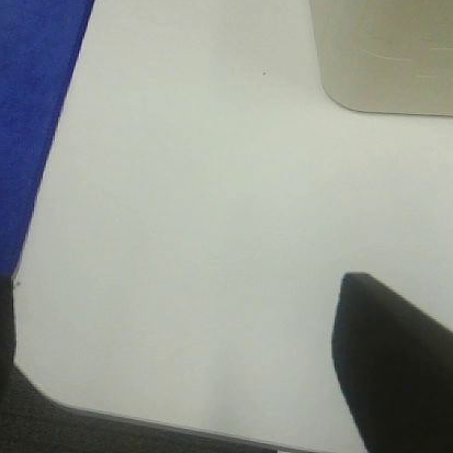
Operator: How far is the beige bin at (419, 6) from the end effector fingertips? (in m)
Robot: 0.25
